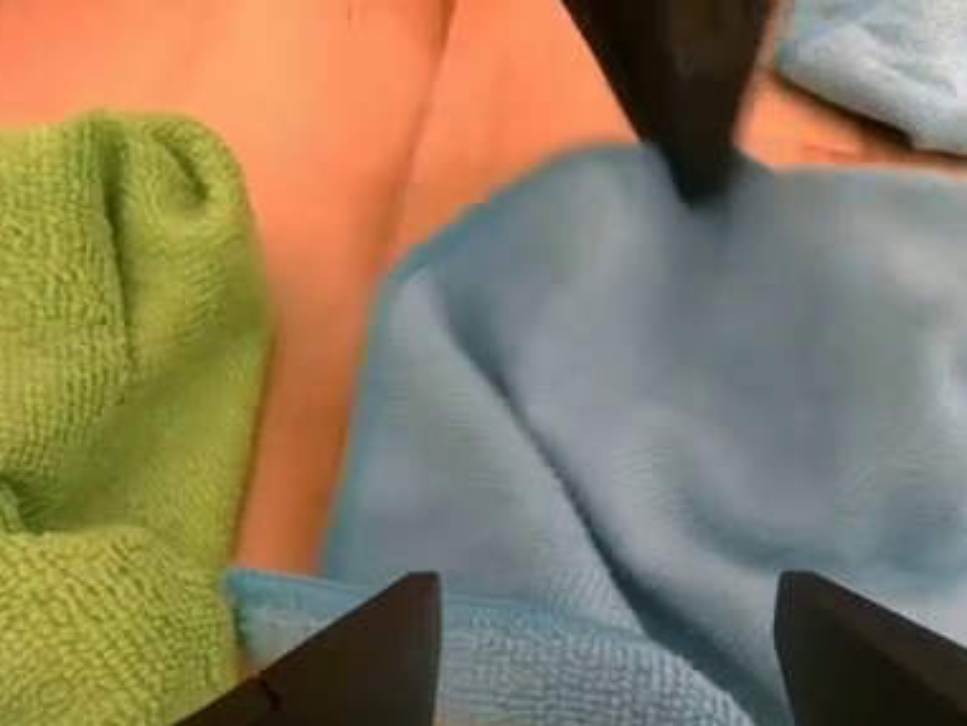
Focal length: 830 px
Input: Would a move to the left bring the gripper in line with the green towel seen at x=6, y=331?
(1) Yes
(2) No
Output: (1) Yes
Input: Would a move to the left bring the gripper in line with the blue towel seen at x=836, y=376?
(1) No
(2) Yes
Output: (1) No
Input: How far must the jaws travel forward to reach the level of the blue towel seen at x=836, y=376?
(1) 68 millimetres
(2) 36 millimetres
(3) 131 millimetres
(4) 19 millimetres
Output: (1) 68 millimetres
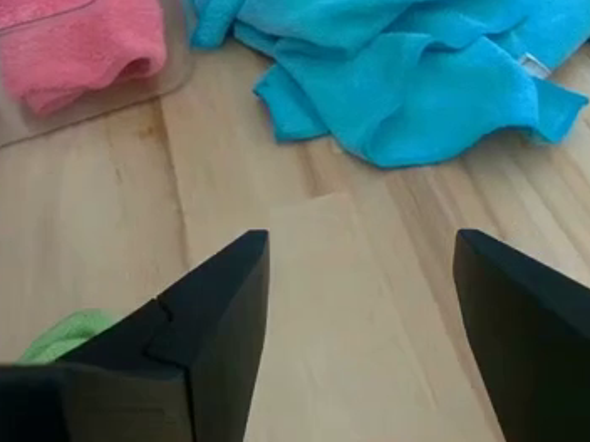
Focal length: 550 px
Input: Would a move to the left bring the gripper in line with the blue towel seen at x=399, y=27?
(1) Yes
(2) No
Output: (2) No
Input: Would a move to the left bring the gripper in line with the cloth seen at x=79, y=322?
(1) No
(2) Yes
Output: (2) Yes
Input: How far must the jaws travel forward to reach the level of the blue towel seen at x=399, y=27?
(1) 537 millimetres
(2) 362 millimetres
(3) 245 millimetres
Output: (3) 245 millimetres
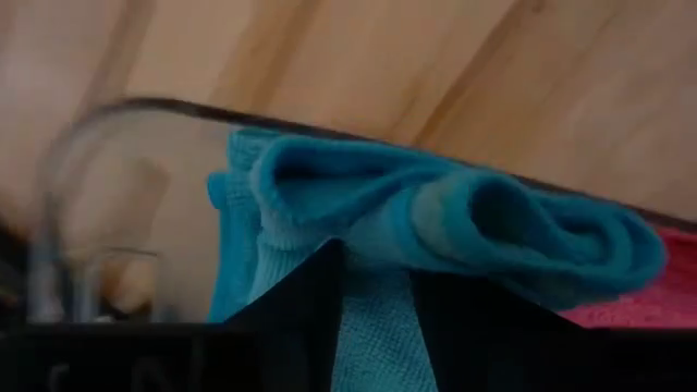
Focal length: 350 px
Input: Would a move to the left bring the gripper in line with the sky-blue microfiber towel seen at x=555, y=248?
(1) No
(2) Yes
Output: (1) No
